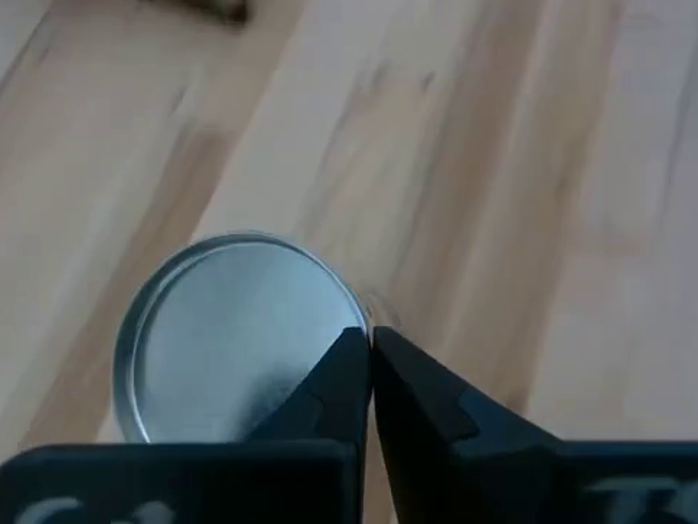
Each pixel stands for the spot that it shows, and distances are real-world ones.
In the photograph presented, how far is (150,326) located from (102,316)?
0.12 m

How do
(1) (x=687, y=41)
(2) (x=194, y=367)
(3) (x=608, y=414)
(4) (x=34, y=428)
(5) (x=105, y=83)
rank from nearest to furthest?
1. (2) (x=194, y=367)
2. (4) (x=34, y=428)
3. (3) (x=608, y=414)
4. (5) (x=105, y=83)
5. (1) (x=687, y=41)

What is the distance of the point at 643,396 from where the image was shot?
0.745 ft

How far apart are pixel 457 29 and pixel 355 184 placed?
11.7 centimetres

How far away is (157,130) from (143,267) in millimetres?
74

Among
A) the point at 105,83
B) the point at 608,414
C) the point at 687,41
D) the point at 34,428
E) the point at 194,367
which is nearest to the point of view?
the point at 194,367

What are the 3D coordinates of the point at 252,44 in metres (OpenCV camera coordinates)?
(-0.054, -0.122, 0.261)

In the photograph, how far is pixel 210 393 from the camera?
114 mm

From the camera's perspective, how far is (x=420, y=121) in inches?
10.14

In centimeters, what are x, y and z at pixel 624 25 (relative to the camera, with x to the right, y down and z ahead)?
(16.4, -14.1, 29.0)

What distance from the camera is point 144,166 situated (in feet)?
0.77

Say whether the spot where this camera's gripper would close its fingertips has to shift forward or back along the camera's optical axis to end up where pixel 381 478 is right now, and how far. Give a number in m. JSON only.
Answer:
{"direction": "forward", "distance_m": 0.096}

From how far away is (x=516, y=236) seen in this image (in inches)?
9.60

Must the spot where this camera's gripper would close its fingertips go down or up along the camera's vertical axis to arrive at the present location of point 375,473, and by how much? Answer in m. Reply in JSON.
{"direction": "down", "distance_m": 0.073}

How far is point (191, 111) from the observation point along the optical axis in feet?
0.81

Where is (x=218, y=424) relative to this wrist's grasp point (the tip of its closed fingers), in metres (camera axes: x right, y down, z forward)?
(-0.036, 0.019, 0.003)

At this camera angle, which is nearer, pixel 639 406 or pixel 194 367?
pixel 194 367

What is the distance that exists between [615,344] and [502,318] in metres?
0.06

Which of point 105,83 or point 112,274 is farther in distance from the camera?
point 105,83

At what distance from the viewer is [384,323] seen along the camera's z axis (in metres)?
0.22

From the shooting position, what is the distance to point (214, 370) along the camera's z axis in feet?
0.38

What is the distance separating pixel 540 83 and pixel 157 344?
9.91 inches

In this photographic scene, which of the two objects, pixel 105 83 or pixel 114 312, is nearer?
pixel 114 312

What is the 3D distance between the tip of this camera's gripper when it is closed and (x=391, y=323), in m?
0.12

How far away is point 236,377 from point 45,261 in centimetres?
15.9

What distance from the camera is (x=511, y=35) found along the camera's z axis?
11.00 inches

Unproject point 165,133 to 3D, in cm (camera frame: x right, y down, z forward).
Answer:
(-9.6, -6.7, 24.1)
